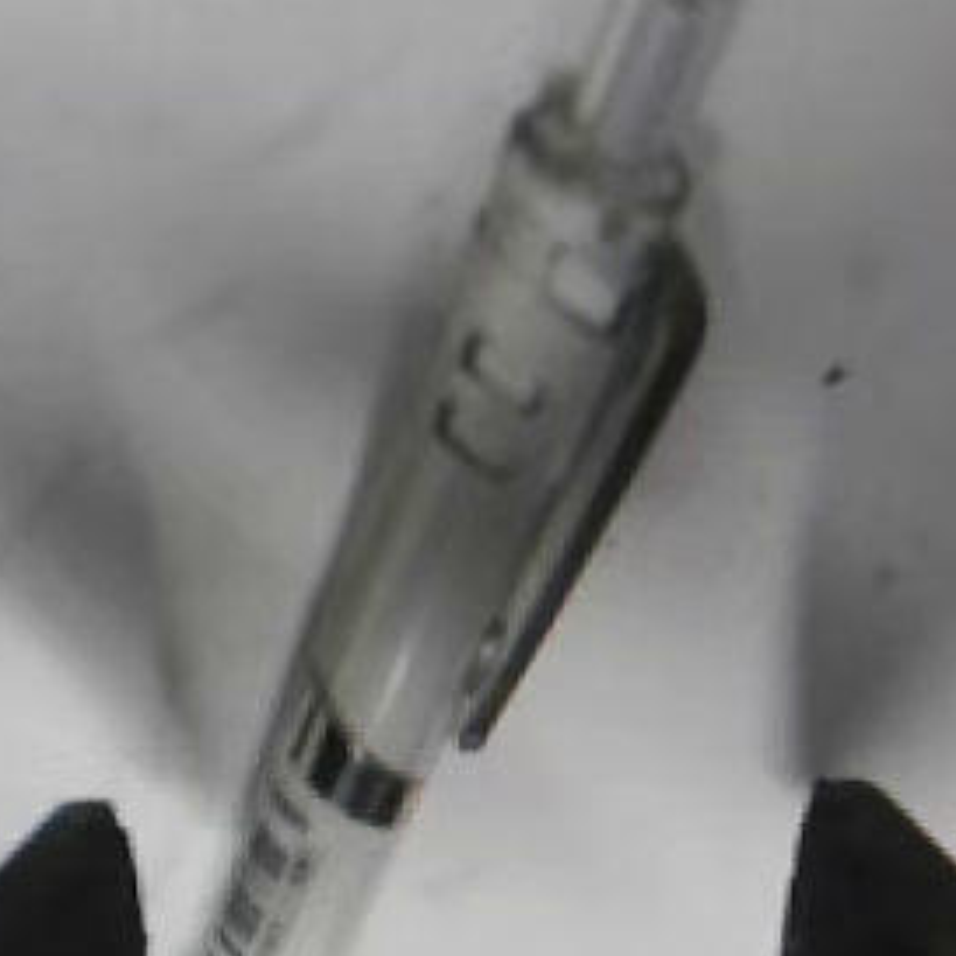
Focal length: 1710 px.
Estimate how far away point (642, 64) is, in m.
0.097
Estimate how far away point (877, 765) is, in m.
0.132
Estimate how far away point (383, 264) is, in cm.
10.6
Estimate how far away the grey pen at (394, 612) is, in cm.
12.3
